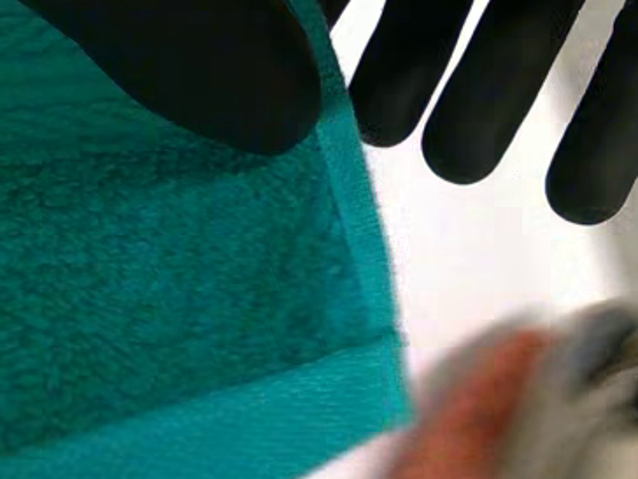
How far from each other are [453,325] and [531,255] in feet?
0.435

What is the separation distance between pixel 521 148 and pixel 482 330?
165mm

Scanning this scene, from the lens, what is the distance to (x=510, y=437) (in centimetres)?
26.2

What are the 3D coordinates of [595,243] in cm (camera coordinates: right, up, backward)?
(23.8, -0.3, -58.0)

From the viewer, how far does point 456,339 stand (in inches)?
14.01

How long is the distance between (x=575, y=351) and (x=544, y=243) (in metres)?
0.185

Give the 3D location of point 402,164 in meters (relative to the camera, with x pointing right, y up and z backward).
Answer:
(0.042, 0.038, -0.347)

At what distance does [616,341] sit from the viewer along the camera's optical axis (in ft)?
1.098

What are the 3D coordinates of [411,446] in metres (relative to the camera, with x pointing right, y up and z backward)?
(0.041, -0.091, -0.308)

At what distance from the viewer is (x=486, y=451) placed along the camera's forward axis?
0.838 feet

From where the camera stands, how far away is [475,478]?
0.239 meters

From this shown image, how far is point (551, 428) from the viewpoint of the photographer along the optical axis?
0.728 ft

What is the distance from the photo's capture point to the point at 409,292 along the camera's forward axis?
32.9 cm

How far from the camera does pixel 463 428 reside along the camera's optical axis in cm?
27.1

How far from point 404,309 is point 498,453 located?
3.35 inches

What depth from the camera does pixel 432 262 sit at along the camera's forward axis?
352 mm
